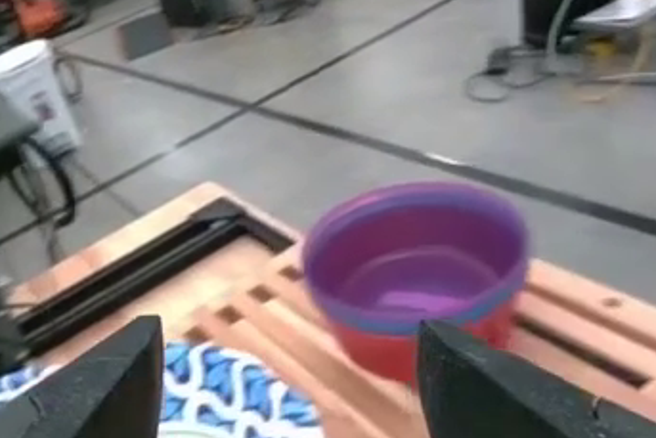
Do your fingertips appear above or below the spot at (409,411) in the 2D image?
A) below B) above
B) above
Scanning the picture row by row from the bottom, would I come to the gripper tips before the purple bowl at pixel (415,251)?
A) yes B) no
A) yes
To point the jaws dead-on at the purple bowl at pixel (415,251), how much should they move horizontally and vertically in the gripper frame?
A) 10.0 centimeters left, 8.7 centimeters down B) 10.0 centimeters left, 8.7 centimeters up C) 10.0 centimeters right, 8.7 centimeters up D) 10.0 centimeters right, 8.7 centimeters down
D) 10.0 centimeters right, 8.7 centimeters down
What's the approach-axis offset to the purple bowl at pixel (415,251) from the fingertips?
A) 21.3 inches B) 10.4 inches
B) 10.4 inches
